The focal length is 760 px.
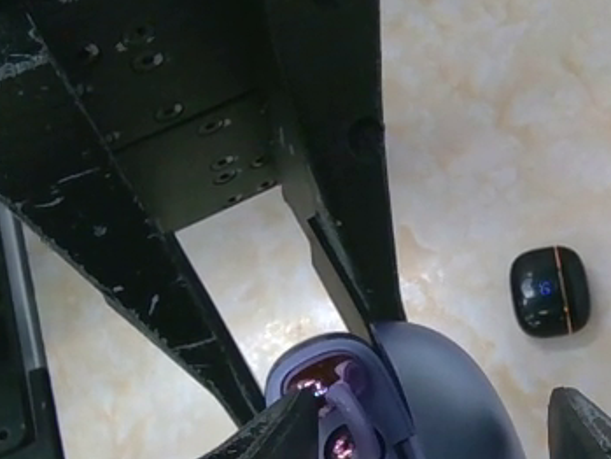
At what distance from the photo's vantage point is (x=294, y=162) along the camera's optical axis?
0.167 meters

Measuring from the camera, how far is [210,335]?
0.157 metres

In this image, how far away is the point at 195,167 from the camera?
18.2cm

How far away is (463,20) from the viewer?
53.3cm

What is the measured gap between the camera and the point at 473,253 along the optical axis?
0.459m

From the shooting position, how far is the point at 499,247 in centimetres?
45.5

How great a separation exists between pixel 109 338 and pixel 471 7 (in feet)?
1.089

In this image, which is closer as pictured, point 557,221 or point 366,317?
point 366,317

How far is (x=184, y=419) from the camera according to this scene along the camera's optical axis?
1.563 ft

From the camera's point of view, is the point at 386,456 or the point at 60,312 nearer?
the point at 386,456

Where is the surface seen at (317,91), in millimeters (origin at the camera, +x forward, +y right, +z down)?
(143, 3, -25)

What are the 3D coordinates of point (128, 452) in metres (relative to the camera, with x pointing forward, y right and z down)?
(0.479, -0.106, 0.137)

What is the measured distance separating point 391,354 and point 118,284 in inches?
2.08

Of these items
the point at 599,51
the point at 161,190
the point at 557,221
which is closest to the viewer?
the point at 161,190

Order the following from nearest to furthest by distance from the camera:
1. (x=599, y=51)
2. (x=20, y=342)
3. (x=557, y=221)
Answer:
1. (x=557, y=221)
2. (x=599, y=51)
3. (x=20, y=342)

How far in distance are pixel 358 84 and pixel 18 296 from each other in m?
0.459

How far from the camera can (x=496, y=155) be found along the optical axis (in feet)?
1.579

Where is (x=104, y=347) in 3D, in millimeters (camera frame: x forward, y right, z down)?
(516, -127, 77)

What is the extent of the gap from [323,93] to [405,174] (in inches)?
14.14

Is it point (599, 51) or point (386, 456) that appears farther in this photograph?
point (599, 51)

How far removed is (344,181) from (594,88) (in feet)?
1.244

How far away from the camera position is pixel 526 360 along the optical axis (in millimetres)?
421

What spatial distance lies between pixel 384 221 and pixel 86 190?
0.058 metres
